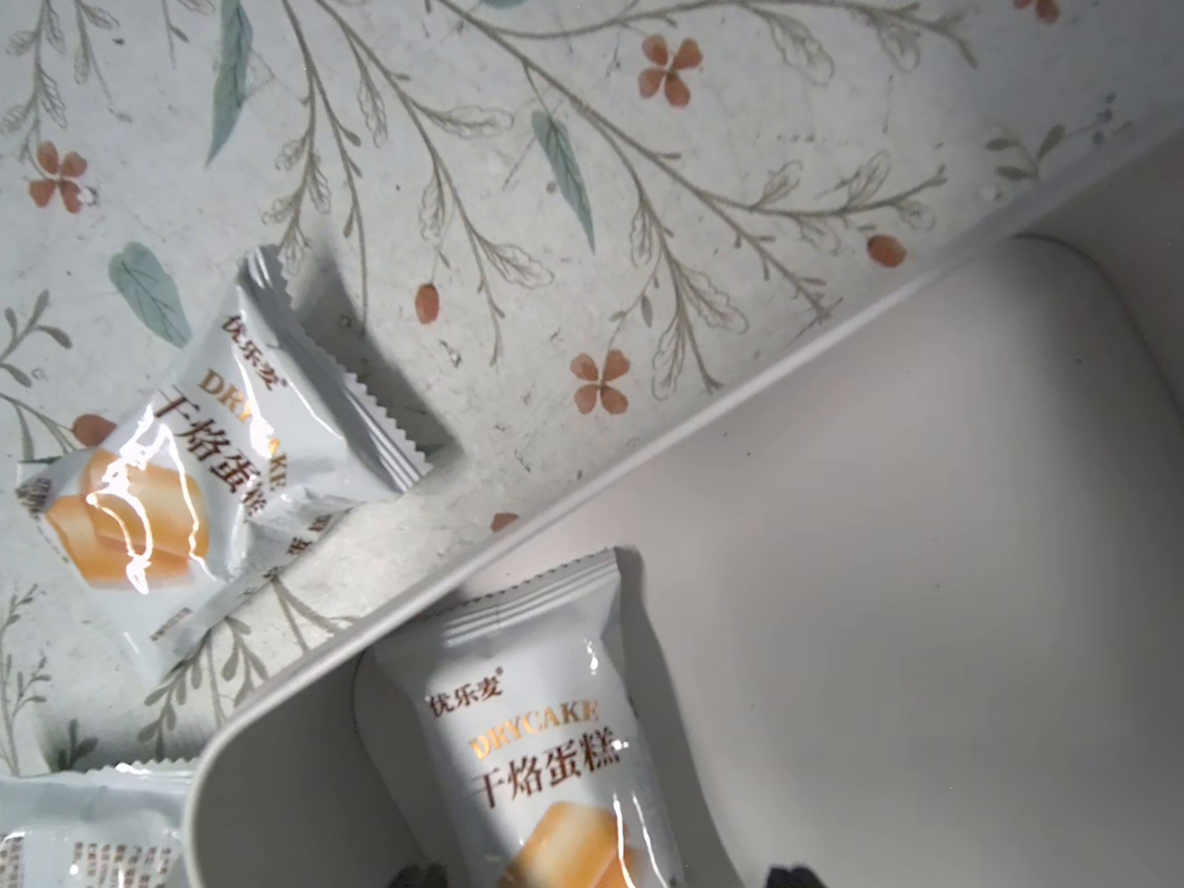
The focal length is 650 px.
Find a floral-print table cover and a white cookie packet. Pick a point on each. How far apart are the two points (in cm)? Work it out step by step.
Floral-print table cover: at (578, 180), depth ≈ 14.1 cm
White cookie packet: at (258, 444), depth ≈ 13.5 cm
Offset across the image ≈ 8.6 cm
Depth offset = 14.1 − 13.5 = 0.6 cm
Straight-line distance = √(offset across the image² + depth offset²) = √(8.6² + 0.6²) = 8.6 cm
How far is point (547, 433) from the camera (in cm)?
14.6
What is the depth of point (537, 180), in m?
0.14
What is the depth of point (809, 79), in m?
0.14
